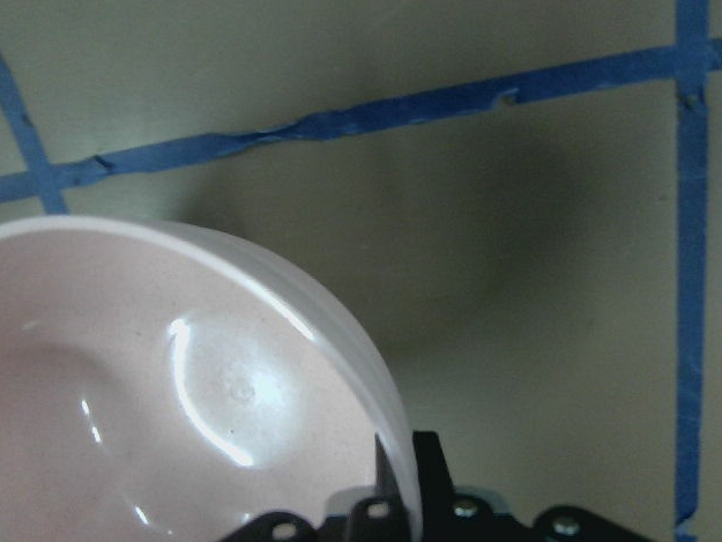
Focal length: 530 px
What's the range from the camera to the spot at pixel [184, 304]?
Approximately 199 millimetres.

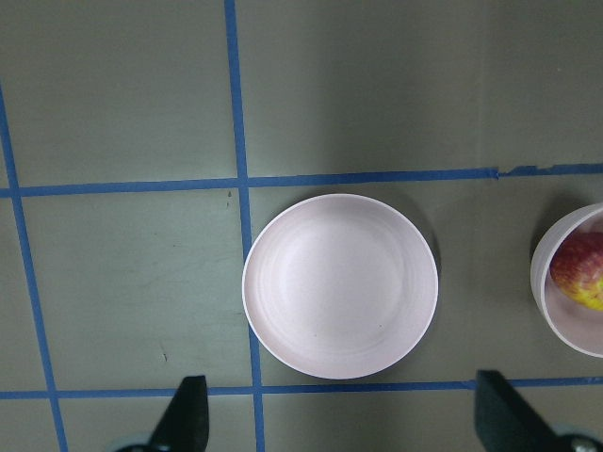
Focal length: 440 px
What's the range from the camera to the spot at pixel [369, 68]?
Approximately 421 millimetres.

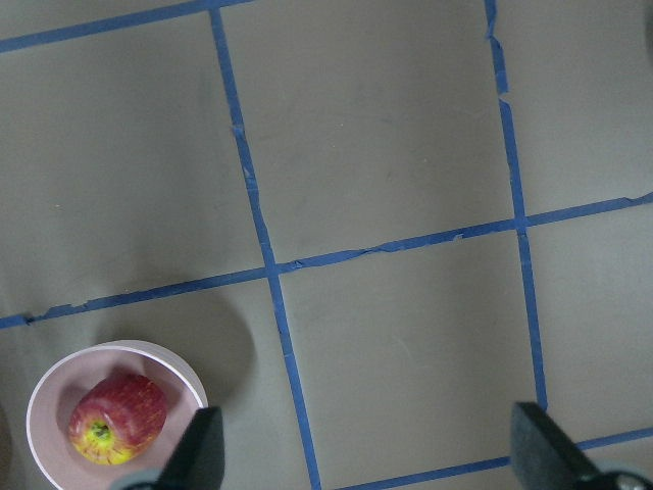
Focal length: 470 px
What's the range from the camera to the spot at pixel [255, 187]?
Approximately 426 millimetres.

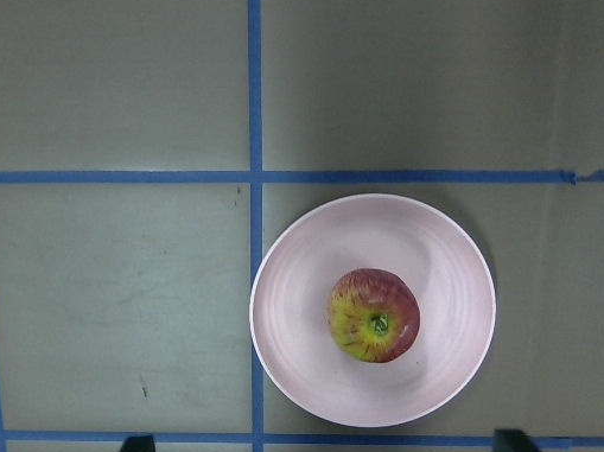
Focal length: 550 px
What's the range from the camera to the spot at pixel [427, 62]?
Approximately 441 millimetres.

